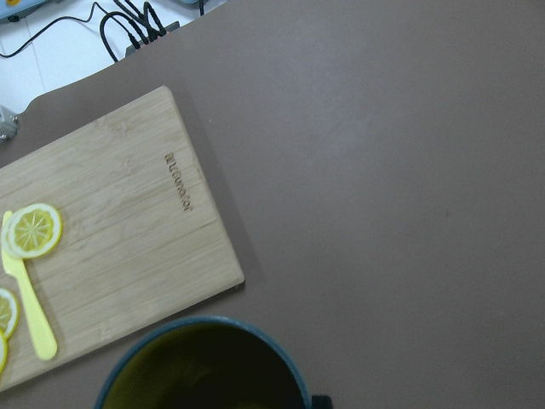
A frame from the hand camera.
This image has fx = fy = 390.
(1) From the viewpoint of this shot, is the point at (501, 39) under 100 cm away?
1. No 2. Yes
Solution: 2. Yes
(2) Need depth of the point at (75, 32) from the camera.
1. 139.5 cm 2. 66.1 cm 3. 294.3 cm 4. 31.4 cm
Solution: 2. 66.1 cm
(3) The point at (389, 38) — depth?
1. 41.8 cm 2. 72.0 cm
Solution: 1. 41.8 cm
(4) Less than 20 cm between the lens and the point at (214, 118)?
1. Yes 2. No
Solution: 2. No
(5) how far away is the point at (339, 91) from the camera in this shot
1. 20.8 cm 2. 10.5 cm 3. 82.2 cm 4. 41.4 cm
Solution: 4. 41.4 cm
